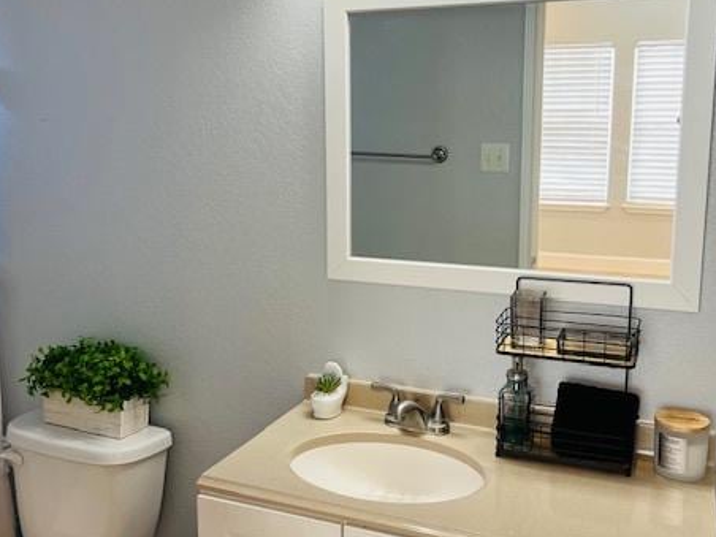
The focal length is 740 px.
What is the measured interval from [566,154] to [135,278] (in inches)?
46.3

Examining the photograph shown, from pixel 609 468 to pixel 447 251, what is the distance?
57cm

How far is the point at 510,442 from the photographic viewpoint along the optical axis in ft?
5.06

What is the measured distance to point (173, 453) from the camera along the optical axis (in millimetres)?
2056

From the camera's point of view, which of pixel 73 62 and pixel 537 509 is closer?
pixel 537 509

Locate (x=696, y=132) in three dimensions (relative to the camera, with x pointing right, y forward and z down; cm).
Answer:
(65, 141, -26)

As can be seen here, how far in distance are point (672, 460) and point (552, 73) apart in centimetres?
82

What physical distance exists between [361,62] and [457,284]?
558 millimetres

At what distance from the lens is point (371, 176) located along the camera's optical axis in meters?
1.75

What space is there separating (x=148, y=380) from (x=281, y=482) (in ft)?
2.11

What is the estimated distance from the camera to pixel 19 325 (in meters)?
2.20

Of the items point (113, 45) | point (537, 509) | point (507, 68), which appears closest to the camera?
point (537, 509)

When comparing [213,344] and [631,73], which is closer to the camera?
[631,73]

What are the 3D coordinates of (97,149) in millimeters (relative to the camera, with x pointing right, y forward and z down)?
(-708, 1997, -324)

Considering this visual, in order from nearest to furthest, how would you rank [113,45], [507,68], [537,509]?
[537,509]
[507,68]
[113,45]

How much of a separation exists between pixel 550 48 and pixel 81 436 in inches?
58.7

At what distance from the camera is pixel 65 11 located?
1.96 meters

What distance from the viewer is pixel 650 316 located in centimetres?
151

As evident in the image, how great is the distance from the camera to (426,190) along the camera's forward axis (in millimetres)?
1726

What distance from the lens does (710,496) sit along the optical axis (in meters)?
1.39

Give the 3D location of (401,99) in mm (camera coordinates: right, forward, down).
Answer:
(102, 1707, -397)

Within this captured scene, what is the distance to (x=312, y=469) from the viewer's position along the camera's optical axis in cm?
160
